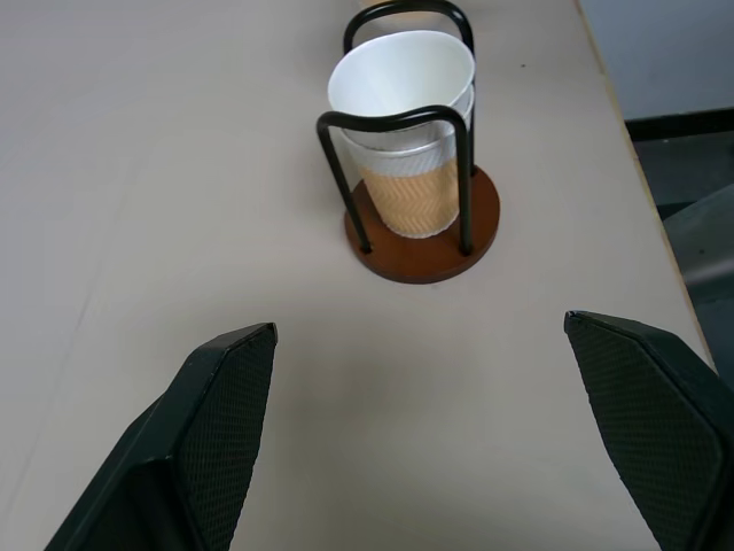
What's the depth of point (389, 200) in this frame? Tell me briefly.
Estimated at 250 millimetres.

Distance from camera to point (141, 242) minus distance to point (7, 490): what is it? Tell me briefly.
Estimated 65 millimetres.

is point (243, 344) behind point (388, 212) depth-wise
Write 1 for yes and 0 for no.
0

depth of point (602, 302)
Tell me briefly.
259 millimetres, roughly.

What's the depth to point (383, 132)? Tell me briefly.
The depth is 202 millimetres.

